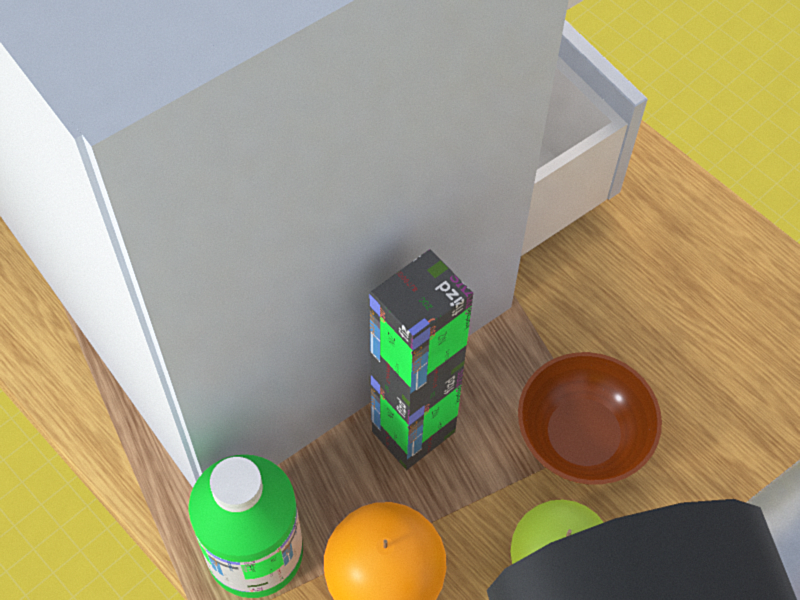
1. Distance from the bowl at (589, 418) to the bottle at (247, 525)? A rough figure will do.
approximately 28 centimeters
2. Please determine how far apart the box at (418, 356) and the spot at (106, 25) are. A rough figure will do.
approximately 29 centimeters
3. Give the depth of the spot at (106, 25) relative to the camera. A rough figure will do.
approximately 54 centimeters
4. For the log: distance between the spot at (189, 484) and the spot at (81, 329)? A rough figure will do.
approximately 15 centimeters
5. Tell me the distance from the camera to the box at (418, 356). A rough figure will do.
approximately 75 centimeters
